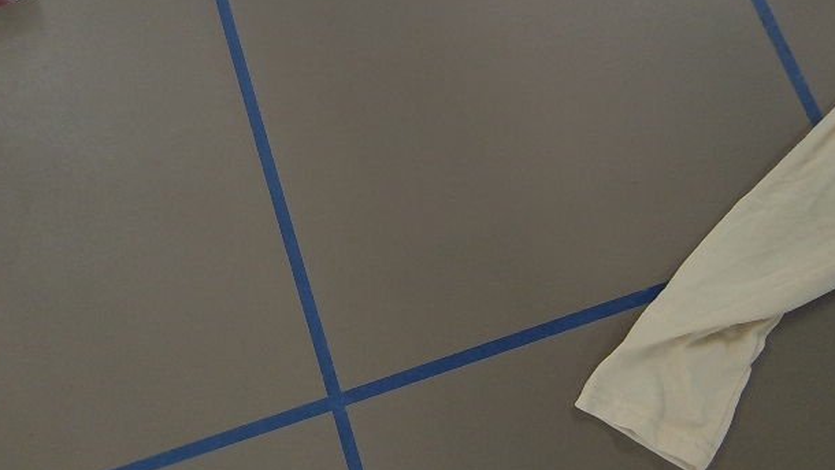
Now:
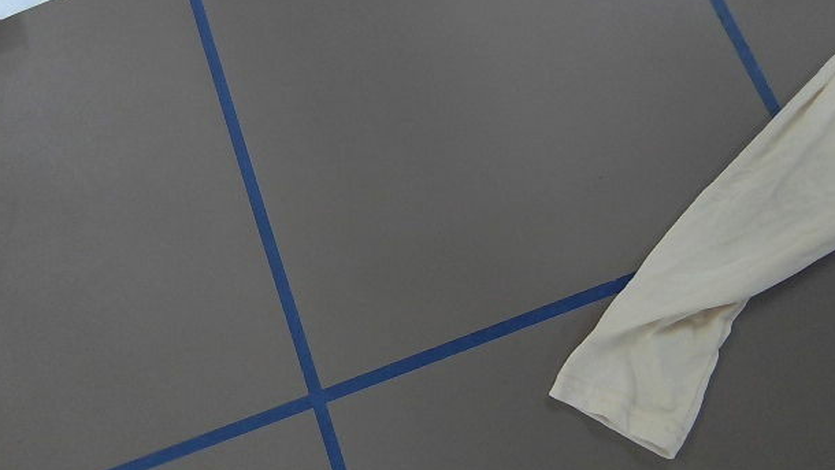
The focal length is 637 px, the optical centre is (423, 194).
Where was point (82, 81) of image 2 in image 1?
[100, 66]
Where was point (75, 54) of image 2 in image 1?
[93, 38]
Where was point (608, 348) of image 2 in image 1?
[637, 360]
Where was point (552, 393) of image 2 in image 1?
[578, 404]
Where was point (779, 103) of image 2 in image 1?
[821, 111]
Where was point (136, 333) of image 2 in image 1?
[150, 328]
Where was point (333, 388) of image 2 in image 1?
[353, 391]
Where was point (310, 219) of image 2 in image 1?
[332, 217]
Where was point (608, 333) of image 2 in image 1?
[638, 345]
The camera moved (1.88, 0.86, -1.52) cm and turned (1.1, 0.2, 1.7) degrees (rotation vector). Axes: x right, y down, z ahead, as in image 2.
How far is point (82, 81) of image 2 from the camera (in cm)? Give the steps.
In image 1: (100, 66)
Lens distortion: small
Corrected for the turn = (100, 66) rotated by (-1.1, -0.2, -1.7) degrees = (95, 88)
Shift in x = 95 - 82 = 13 px
Pixels from centre = 95 - 423 = -328 px
Depth = (focal length * move right - pixels from centre * move ahead) / shift = (637 * 1.88 - (-328) * (-1.52)) / 13 = (1197.56 - 498.56) / 13 = 699 / 13 = 53.8 cm
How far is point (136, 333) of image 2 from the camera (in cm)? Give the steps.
In image 1: (150, 328)
Lens distortion: small
Corrected for the turn = (150, 328) rotated by (-1.1, -0.2, -1.7) degrees = (150, 349)
Shift in y = 349 - 333 = 16 px
Pixels from centre = 349 - 194 = 155 px
Depth = (focal length * move down - pixels from centre * move ahead) / shift = (637 * 0.86 - 155 * (-1.52)) / 16 = (547.82 - (-235.6)) / 16 = 783.42 / 16 = 49.0 cm
